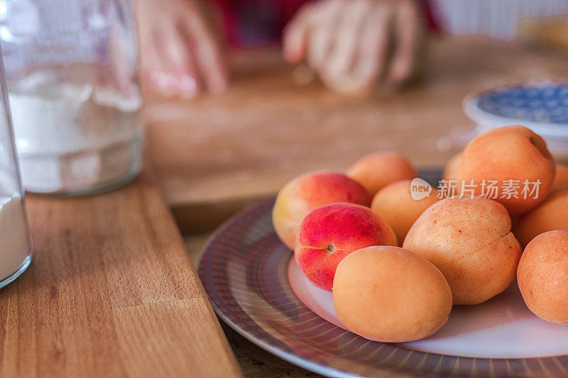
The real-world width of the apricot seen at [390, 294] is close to 1.7 inches.
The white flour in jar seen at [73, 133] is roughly 3.5 inches across.
